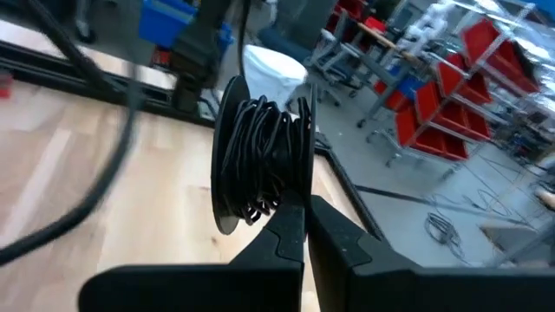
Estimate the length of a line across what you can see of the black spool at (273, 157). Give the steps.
Real span ≈ 4.1 cm
Edge pixels: (212, 154), (313, 159)
Apparent span = √((313 - 212)² + (159 - 154)²) = 101 px
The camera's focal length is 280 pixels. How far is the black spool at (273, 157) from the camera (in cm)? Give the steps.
Depth = focal length × real span / apparent span = 280 × 4.1 / 101 = 11.4 cm
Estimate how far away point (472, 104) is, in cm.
279.8
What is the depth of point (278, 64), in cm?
173.0
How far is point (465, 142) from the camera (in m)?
3.357
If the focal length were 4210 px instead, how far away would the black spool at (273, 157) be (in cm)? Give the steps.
Depth = focal length × real span / apparent span = 4210 × 4.1 / 101 = 170.9 cm
